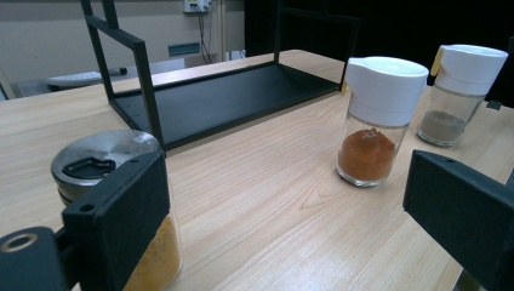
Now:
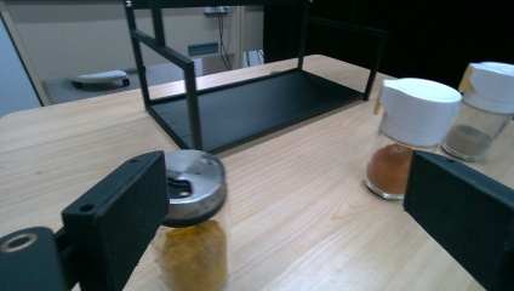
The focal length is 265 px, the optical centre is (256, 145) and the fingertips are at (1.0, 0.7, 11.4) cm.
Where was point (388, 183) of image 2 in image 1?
[360, 169]
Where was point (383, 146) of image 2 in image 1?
[355, 131]
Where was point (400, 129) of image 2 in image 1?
[368, 109]
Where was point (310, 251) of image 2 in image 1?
[274, 243]
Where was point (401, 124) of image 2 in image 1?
[369, 103]
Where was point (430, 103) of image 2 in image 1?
[396, 78]
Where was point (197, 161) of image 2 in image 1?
[129, 140]
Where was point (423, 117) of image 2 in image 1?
[390, 94]
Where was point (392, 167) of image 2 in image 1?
[363, 152]
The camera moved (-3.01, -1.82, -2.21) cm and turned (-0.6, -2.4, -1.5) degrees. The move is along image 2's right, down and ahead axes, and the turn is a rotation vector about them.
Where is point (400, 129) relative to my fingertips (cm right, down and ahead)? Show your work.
Same point in image 1: (368, 109)
Lens distortion: small
With the camera's turn undone = (368, 109) rotated by (0.6, 2.4, 1.5) degrees = (382, 109)
Shift in y = 109 − 129 = -20 px
Pixels from centre = 109 − 145 = -36 px
Depth = (focal length × move down − pixels from centre × move ahead) / shift = (265 × (-1.82) − (-36) × (-2.21)) / (-20) = (-482.3 − 79.56) / (-20) = -561.86 / (-20) = 28.1 cm
Right of the camera ≈ 15.4 cm
Down from the camera ≈ -1.8 cm
Offset = (right, down, depth) − fingertips = (15.4, -1.8, 28.1) − (1.0, 0.7, 11.4) = (14.4, -2.5, 16.7) cm
Between the fingers? no
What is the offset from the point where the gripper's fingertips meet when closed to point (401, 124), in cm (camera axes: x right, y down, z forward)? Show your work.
Same point in image 1: (369, 103)
Lens distortion: small
With the camera's turn undone = (369, 103) rotated by (0.6, 2.4, 1.5) degrees = (384, 102)
Shift in y = 102 − 124 = -22 px
Pixels from centre = 102 − 145 = -43 px
Depth = (focal length × move down − pixels from centre × move ahead) / shift = (265 × (-1.82) − (-43) × (-2.21)) / (-22) = (-482.3 − 95.03) / (-22) = -577.33 / (-22) = 26.2 cm
Right of the camera ≈ 14.5 cm
Down from the camera ≈ -2.2 cm
Offset = (right, down, depth) − fingertips = (14.5, -2.2, 26.2) − (1.0, 0.7, 11.4) = (13.5, -2.9, 14.8) cm
Between the fingers? no
